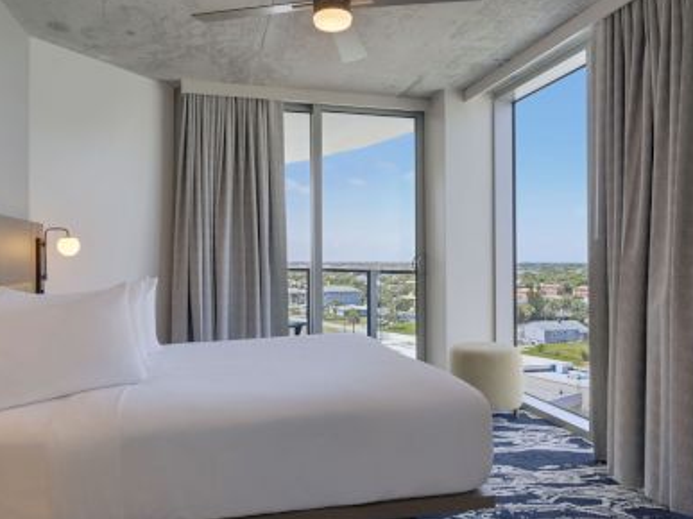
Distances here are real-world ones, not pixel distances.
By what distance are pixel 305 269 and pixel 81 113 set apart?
201cm

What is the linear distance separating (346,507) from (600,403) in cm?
182

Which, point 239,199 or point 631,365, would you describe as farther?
point 239,199

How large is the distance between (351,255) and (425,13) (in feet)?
6.91

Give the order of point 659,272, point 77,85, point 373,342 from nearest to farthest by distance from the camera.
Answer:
point 659,272 → point 373,342 → point 77,85

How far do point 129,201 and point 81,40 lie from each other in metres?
1.09

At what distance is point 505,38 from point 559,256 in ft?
4.88

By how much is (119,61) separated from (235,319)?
6.54 feet

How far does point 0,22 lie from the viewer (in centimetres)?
291

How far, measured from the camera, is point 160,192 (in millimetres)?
4125

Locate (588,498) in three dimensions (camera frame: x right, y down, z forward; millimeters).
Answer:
(1119, 1111, 2459)

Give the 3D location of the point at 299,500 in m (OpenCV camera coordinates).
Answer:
(-0.15, 0.76, 1.64)

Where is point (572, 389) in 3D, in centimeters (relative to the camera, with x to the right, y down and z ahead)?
(159, 92, 379)

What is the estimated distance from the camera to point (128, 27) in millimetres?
3242

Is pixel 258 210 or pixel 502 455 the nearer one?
pixel 502 455

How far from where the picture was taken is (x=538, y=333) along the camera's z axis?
13.4 feet

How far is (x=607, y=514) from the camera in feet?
7.53

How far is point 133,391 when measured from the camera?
182 centimetres

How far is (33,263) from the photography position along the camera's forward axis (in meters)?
3.02

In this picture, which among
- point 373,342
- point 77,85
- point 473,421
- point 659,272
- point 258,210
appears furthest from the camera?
point 258,210

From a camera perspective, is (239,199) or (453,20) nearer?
(453,20)

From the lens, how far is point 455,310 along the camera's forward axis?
14.1 ft

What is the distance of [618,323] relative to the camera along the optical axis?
2669 millimetres
